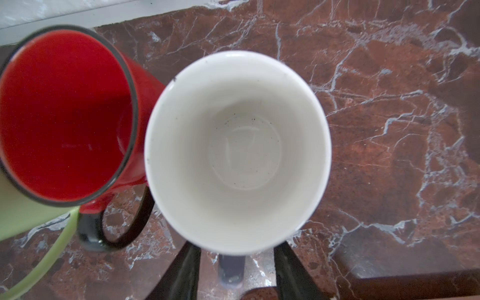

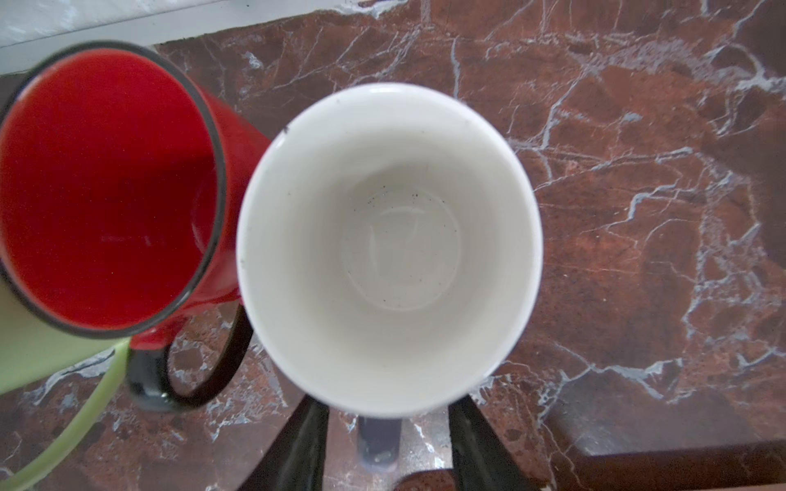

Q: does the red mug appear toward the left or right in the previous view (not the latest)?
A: left
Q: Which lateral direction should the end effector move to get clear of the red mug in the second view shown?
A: right
